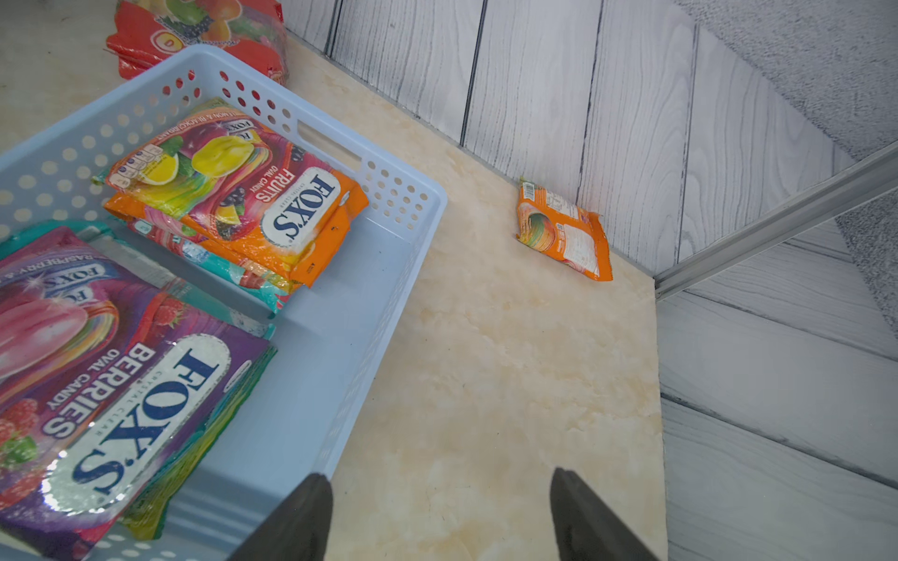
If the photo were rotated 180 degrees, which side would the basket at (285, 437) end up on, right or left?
right
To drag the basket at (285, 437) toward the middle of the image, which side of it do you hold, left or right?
right
